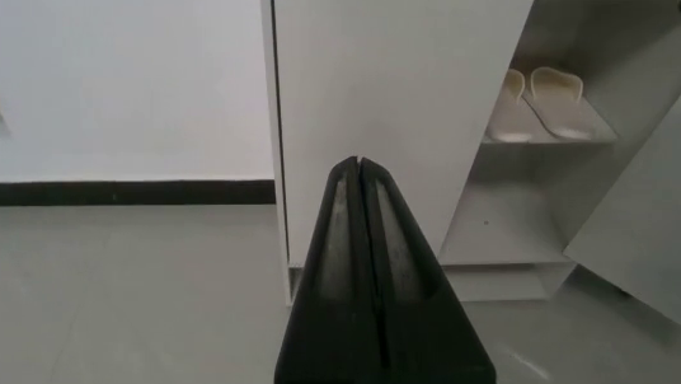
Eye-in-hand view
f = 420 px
Looking at the spot at pixel (577, 76) and the grey floor at (87, 299), the camera sits closer to the spot at pixel (577, 76).
distance from the spot at pixel (527, 135) to the grey floor at (87, 299) is roughly 733 millimeters
From the viewpoint of this photo, the spot at pixel (177, 47) is 618 millimeters away.
Of the spot at pixel (390, 143) and the spot at pixel (527, 135), the camera is closer to the spot at pixel (390, 143).
From where the picture was taken, the spot at pixel (156, 364) is about 634 millimeters away.
Measured from the camera, the spot at pixel (675, 160) is 496 millimeters away.
Taking depth into account, the spot at pixel (390, 143) and the spot at pixel (577, 76) are 332 millimeters apart.
The vector from the spot at pixel (61, 34) to the spot at pixel (156, 364) has a length of 511 millimeters.
